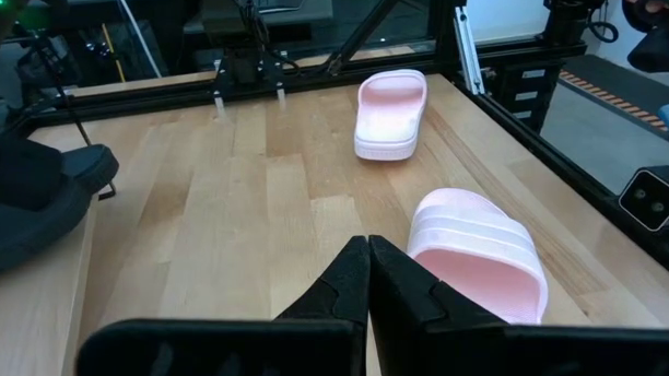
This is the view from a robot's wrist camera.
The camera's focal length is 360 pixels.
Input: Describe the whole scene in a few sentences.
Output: Two pale pink slip-on shoes rest on a light wooden tabletop, one near the far side and the other closer to the camera on the right. Black gripper parts are visible at the bottom edge, and a black frame runs along the back and right side of the table. Beyond it are a grey floor and various pieces of equipment.
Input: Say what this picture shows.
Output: It shows a gripper's view of a wooden table with a pair of light pink slides on it, surrounded by black framing and equipment.
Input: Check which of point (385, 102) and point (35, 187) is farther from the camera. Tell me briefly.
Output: Point (385, 102) is more distant.
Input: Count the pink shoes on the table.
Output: There are two pink shoes.
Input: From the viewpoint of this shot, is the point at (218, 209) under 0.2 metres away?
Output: nope
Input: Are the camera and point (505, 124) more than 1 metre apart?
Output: nope
